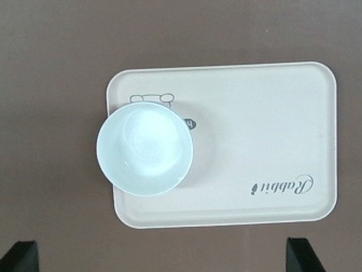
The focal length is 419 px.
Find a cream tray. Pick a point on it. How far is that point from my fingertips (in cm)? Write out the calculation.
Where the fingertips would meet: at (164, 246), depth ≈ 16.4 cm
Cream tray: at (274, 138), depth ≈ 56.8 cm
Forward = object depth - fingertip depth = 56.8 - 16.4 = 40.4 cm
Right of the fingertips ≈ 12.4 cm
Down from the fingertips ≈ 0.5 cm
Straight-line distance = √(forward² + right² + down²) = √(40.4² + 12.4² + 0.5²) = 42.3 cm
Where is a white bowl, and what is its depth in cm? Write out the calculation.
Pixel: (145, 147)
Edges: (96, 148), (192, 148)
Span in pixels = 192 - 96 = 96 px
True span ≈ 12.0 cm
Distance from the camera = focal length · true span / span in pixels = 419 · 12.0 / 96 = 52.4 cm
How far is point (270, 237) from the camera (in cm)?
58.5
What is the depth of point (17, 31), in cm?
55.6
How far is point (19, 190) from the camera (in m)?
0.581
